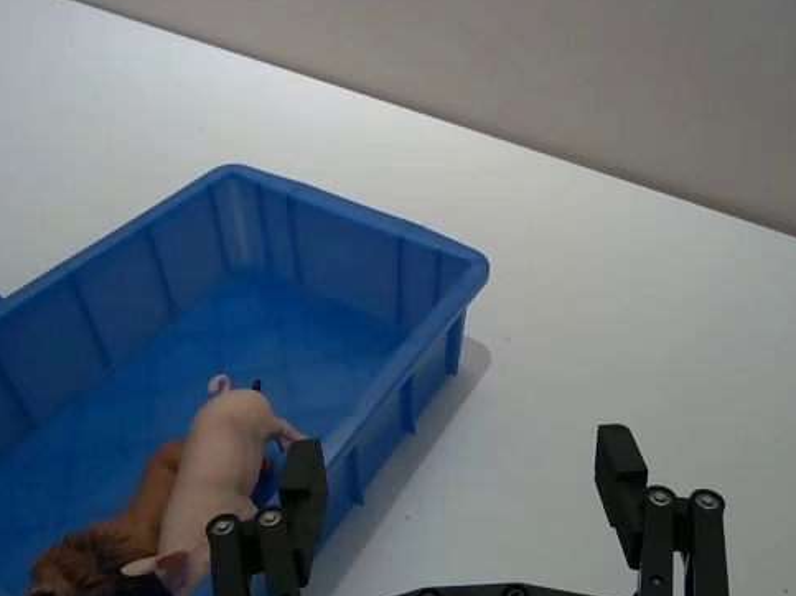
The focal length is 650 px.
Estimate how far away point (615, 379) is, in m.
0.373
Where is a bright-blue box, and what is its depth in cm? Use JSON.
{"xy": [256, 275], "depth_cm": 41.7}
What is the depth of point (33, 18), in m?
0.717
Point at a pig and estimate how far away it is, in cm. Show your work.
Pixel: (223, 456)
Opposite edges: (152, 572), (264, 397)
Apparent size = √((264 - 152)² + (572 - 397)²) = 208 px
True size ≈ 7.9 cm
Depth = focal length · true size / apparent size = 650 · 7.9 / 208 = 24.7 cm
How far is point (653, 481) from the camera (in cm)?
32.3
